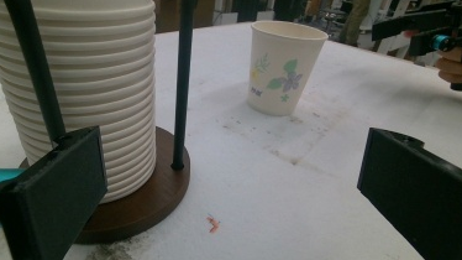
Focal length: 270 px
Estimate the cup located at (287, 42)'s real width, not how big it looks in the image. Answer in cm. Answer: 5.7
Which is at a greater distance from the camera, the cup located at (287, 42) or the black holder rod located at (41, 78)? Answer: cup
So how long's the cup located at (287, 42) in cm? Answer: 9.8
